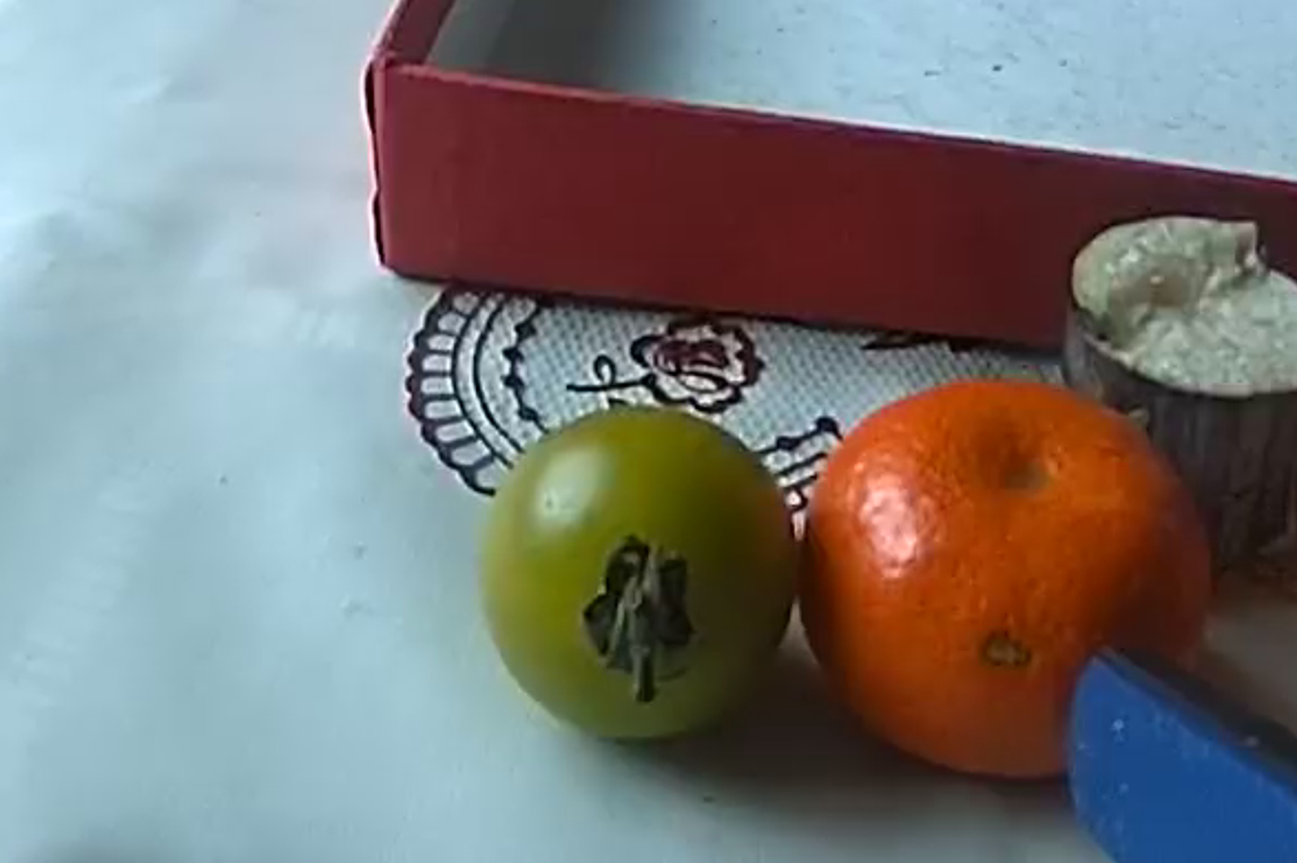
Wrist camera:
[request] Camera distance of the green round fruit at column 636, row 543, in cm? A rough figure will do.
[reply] About 16 cm from the camera.
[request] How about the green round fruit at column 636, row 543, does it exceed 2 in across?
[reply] no
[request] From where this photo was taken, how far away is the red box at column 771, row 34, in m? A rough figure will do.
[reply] It's about 0.31 m away.
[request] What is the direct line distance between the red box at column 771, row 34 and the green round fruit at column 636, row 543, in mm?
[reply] 173 mm or so.
